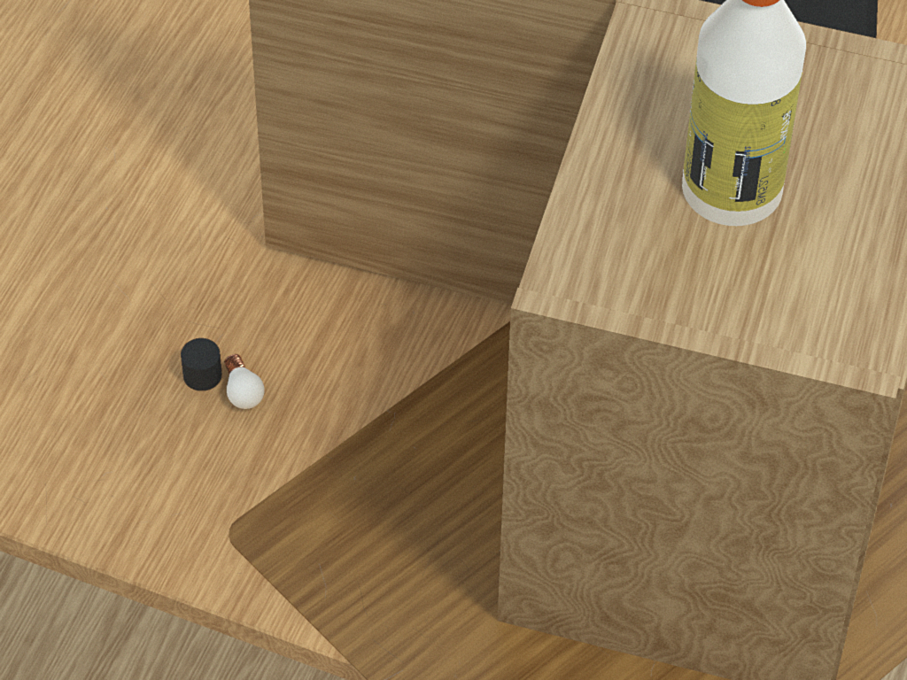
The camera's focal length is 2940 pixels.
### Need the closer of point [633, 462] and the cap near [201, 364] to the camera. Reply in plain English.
Point [633, 462], it seems.

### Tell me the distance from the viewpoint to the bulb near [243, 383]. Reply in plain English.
I'd estimate 7.3 ft.

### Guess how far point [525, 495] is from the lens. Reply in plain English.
About 6.6 ft.

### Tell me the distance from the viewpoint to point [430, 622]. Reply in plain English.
Roughly 7.0 ft from the viewpoint.

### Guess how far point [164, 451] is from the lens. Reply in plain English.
It's roughly 7.3 ft from the lens.

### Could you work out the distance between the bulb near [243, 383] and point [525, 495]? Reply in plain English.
Roughly 1.1 ft.

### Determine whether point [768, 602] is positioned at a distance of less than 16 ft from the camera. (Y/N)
Y

